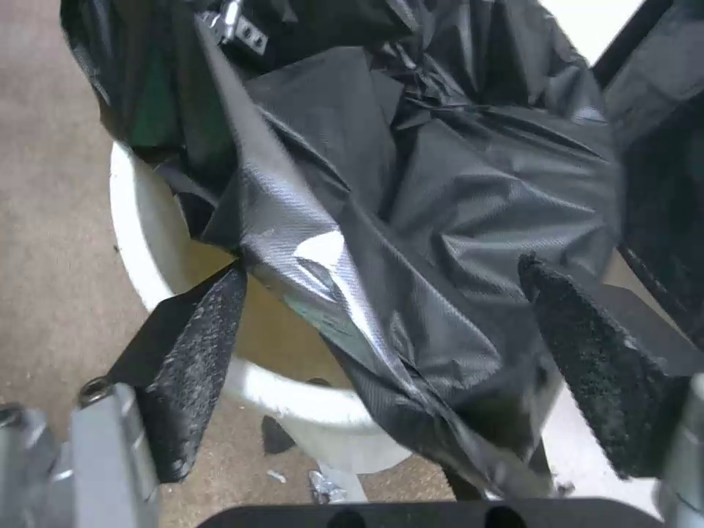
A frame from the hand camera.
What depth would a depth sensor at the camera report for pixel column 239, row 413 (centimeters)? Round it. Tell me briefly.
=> Roughly 50 centimeters.
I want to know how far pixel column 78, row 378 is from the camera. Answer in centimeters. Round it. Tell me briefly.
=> Estimated at 42 centimeters.
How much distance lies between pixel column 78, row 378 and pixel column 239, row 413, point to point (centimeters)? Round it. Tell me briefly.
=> Roughly 20 centimeters in a straight line.
